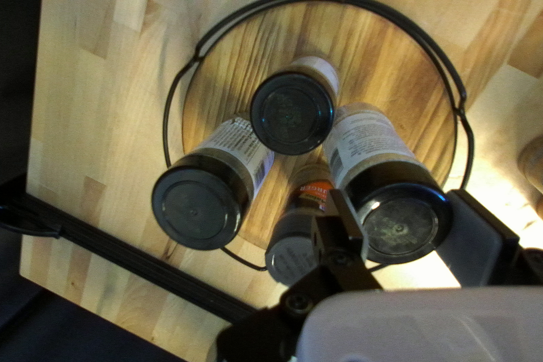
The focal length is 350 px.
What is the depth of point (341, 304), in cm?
7.8
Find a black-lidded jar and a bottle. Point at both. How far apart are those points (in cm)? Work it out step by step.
Black-lidded jar: pixel (294, 97), depth ≈ 17.8 cm
Bottle: pixel (204, 191), depth ≈ 19.5 cm
Gap in the image plane ≈ 6.7 cm
Depth gap = 19.5 - 17.8 = 1.7 cm
Straight-line distance = sqrt(gap in the image plane^2 + depth gap^2) = sqrt(6.7^2 + 1.7^2) = 6.9 cm
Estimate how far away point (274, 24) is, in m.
0.27
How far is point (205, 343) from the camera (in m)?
0.48
